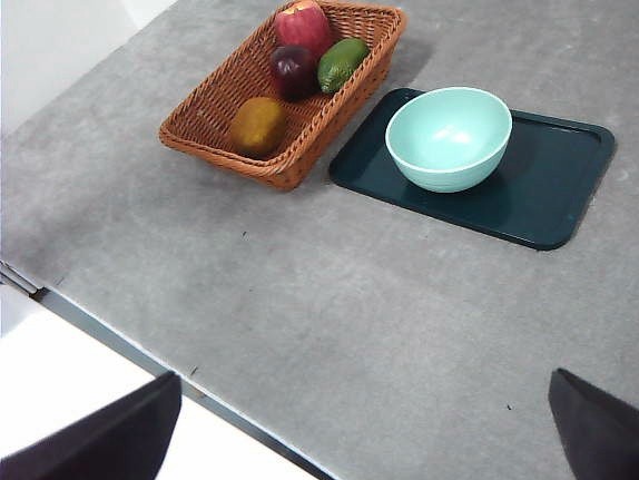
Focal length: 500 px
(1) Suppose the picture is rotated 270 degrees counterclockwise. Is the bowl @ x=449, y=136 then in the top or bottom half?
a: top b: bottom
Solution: b: bottom
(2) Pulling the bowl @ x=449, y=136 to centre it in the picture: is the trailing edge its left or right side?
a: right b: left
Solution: a: right
